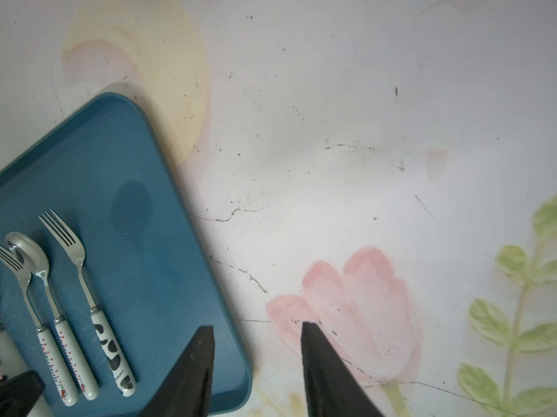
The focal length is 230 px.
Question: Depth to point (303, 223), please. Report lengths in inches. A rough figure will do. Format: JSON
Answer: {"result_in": 7}

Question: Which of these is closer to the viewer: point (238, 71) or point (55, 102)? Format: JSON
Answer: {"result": "point (238, 71)"}

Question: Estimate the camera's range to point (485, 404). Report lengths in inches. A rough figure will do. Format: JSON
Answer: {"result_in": 7}

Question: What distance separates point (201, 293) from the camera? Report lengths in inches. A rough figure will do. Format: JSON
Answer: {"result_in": 8}

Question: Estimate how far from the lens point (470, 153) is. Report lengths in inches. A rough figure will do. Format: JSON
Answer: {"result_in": 6}

